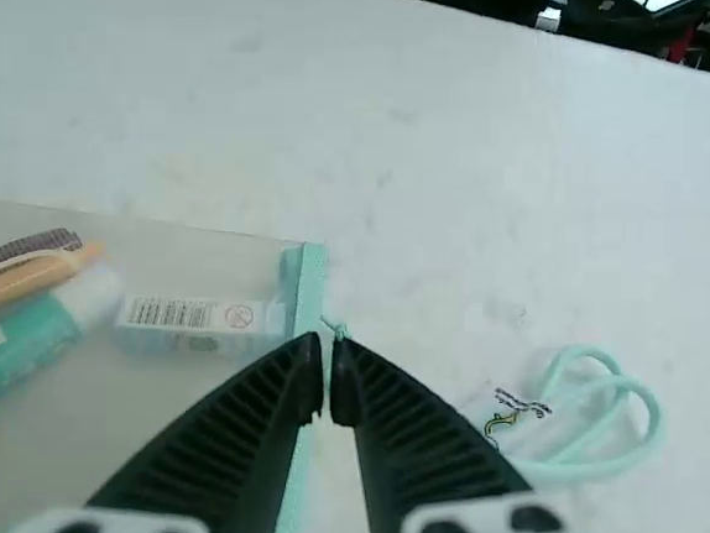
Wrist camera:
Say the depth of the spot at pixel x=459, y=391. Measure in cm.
25.3 cm
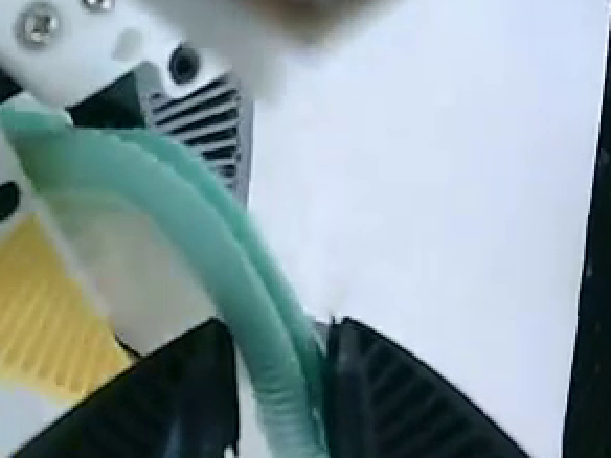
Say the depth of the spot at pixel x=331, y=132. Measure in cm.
38.4 cm
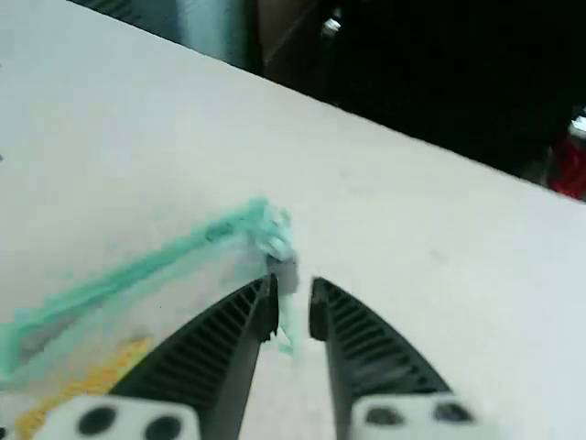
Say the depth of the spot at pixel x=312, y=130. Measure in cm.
52.7 cm
